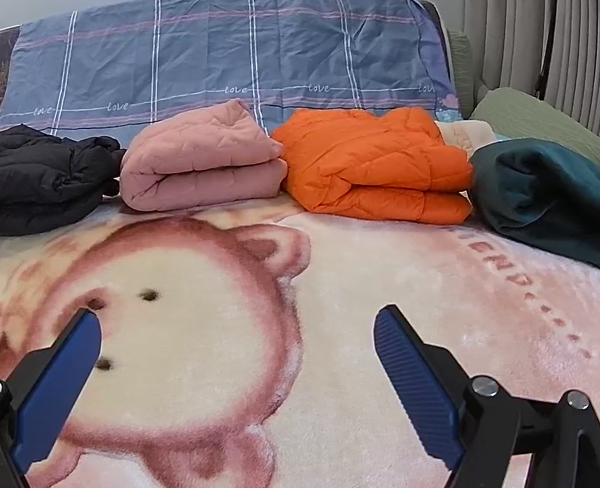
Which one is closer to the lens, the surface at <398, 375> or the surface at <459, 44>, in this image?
the surface at <398, 375>
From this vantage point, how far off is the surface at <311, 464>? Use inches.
about 8.4 inches
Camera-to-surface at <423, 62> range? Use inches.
about 42.5 inches
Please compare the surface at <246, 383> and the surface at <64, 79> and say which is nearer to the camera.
the surface at <246, 383>
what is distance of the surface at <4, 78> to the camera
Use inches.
about 34.3 inches
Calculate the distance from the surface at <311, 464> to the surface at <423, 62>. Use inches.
about 47.4 inches
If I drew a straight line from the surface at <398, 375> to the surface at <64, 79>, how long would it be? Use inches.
about 48.1 inches
